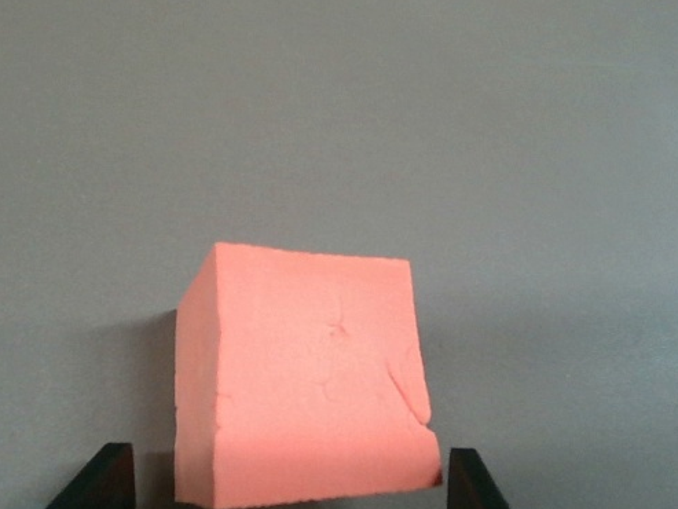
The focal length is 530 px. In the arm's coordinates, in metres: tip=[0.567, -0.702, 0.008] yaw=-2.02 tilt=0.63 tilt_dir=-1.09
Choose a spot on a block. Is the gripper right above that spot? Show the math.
Block: pixel (301, 395)
Where the gripper would land: (292, 479)
Gap right in the picture ≈ -0.016 m
Gap up in the picture ≈ 0.017 m
Picture right, in the arm's axes = (cos(yaw), sin(yaw)) = (cos(-2.02), sin(-2.02)) = (-0.434, -0.901)
Picture up, in the arm's axes = (-sin(yaw), cos(yaw)) = (0.901, -0.434)
Move = gap right × picture right + gap up × picture up = -0.016 × (-0.434, -0.901) + 0.017 × (0.901, -0.434) = (0.022, 0.007) m
New position = tip + move = (0.567, -0.702) + (0.022, 0.007) = (0.589, -0.695) m
Distance to move = √(0.022² + 0.007²) = 0.023 m
Lined up (within 0.02 m)? 0.023 ≥ 0.02, so no
